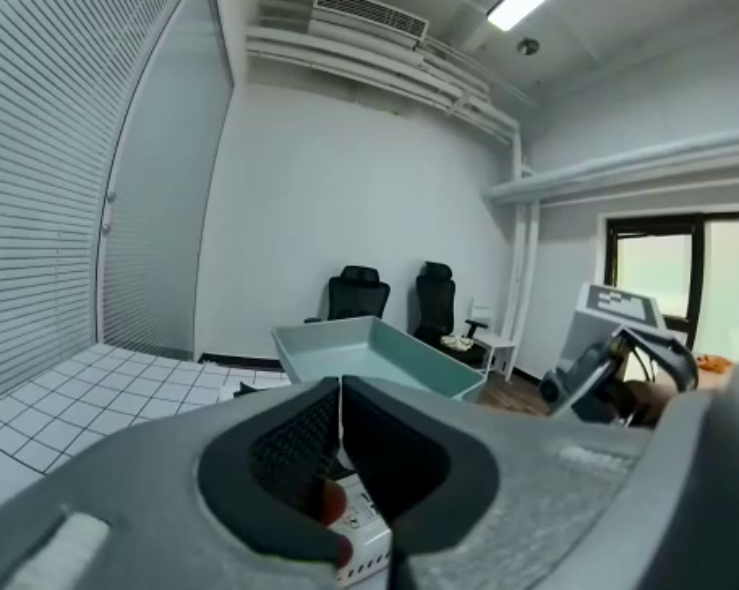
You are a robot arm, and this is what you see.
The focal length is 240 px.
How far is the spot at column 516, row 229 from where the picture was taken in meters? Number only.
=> 2.47
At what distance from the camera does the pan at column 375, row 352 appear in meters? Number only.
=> 0.35
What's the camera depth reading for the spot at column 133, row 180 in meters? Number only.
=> 0.60
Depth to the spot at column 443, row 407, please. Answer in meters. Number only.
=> 0.08
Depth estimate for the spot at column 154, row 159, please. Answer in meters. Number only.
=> 0.69
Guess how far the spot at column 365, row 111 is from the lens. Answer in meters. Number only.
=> 1.96
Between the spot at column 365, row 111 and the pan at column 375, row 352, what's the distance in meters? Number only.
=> 2.45
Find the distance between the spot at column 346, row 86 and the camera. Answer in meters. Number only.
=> 1.87
